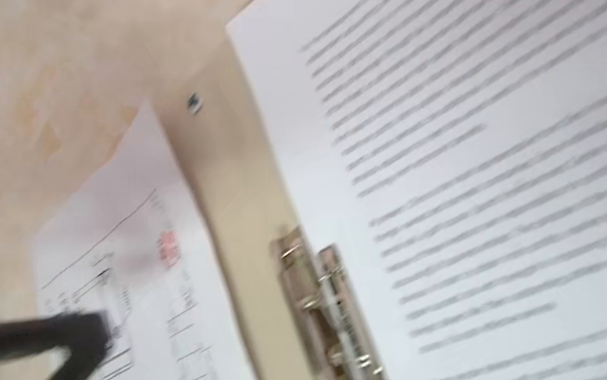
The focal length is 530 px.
Work out how much farther the point at (275, 1) lies from the camera than the point at (380, 108) does. (Unit: millimetres) approximately 40 mm
Could you figure out which of the point at (403, 356) and the point at (106, 14) is farther away? the point at (106, 14)
Tell me the distance from the viewpoint to the point at (59, 103). (Unit: millimetres) approximately 397 mm
